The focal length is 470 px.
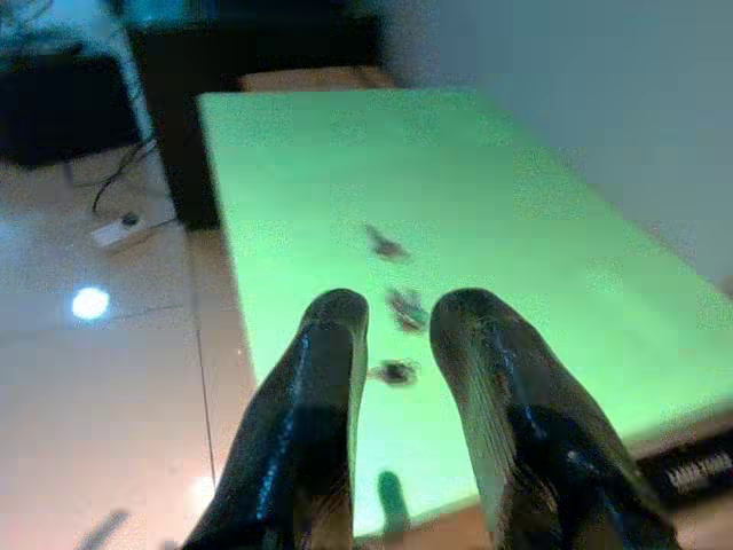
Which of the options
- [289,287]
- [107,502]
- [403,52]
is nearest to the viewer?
[289,287]

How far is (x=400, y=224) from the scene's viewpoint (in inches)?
18.35

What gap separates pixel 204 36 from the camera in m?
0.858

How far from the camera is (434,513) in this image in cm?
24.4

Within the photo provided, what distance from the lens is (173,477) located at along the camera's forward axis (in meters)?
0.769

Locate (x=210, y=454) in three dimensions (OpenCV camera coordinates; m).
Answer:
(-0.269, 0.317, 0.799)

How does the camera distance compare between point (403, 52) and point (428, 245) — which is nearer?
point (428, 245)

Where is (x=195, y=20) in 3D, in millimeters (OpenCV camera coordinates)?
(-319, -465, 864)

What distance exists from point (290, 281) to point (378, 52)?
2.543 ft

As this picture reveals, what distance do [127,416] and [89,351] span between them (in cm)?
16.4

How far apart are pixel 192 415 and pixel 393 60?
803 millimetres

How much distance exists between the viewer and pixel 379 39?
96.0 cm

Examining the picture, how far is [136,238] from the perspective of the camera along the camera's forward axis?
1.095m

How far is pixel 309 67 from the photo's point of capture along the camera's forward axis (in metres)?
0.942

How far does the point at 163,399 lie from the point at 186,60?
24.92 inches

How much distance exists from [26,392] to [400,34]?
0.969 meters

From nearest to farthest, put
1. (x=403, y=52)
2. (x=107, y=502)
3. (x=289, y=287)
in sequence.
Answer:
(x=289, y=287) < (x=107, y=502) < (x=403, y=52)

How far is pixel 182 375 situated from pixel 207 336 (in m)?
0.094

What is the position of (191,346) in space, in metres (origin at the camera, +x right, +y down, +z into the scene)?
(-0.347, 0.152, 0.923)

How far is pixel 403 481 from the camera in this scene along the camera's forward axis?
0.251 metres

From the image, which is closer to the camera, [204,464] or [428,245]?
[428,245]

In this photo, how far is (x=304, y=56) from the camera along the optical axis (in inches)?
36.35
